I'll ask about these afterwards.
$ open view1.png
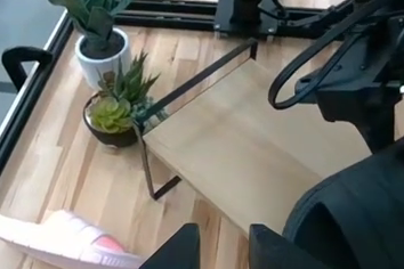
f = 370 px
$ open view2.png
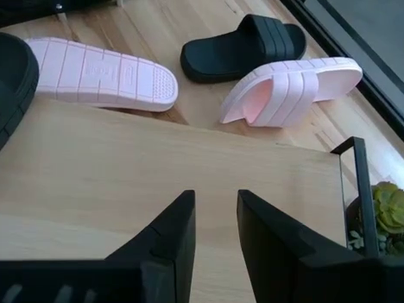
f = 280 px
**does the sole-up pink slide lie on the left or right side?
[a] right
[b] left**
a

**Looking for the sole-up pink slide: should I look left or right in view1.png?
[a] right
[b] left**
b

